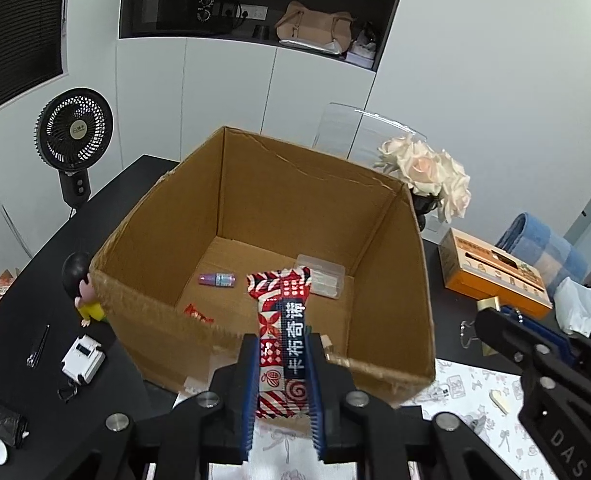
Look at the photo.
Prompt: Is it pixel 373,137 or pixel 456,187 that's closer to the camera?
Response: Pixel 456,187

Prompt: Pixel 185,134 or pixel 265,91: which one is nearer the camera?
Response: Pixel 265,91

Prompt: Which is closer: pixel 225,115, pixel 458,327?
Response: Pixel 458,327

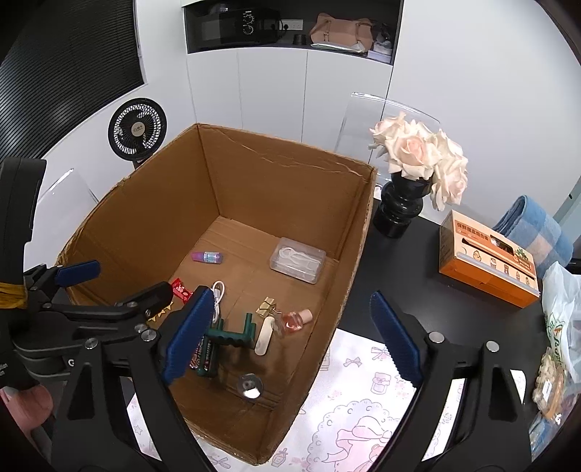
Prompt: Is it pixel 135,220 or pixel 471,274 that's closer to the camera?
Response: Pixel 135,220

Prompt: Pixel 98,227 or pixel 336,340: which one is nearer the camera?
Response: Pixel 98,227

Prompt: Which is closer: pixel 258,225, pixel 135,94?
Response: Pixel 258,225

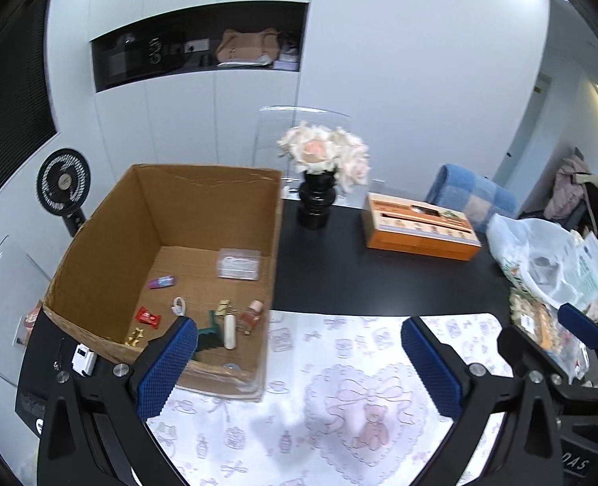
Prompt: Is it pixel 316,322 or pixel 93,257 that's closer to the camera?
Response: Pixel 93,257

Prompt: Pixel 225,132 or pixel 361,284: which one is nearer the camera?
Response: Pixel 361,284

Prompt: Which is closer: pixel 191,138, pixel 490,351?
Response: Pixel 490,351

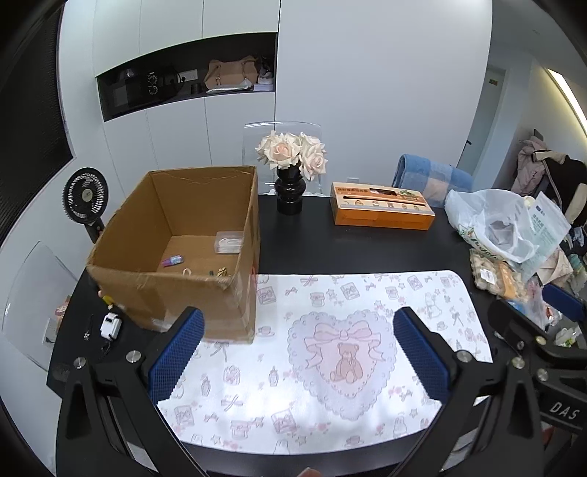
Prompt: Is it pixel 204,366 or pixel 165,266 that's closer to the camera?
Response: Pixel 204,366

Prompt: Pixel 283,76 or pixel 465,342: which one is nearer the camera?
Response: Pixel 465,342

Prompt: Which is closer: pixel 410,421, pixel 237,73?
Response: Pixel 410,421

